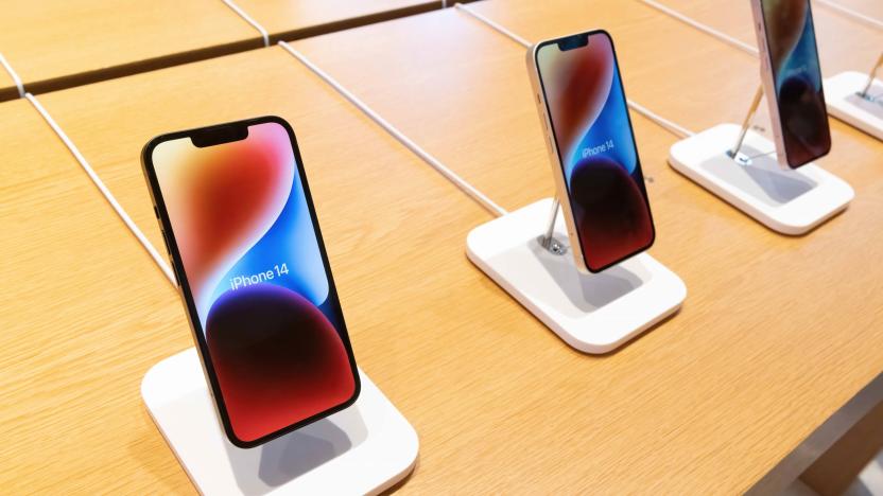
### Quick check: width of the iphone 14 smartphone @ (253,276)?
About 6.5 centimeters

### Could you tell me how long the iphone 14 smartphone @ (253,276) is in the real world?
About 13.7 centimeters

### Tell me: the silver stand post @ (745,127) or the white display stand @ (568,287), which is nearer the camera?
The white display stand

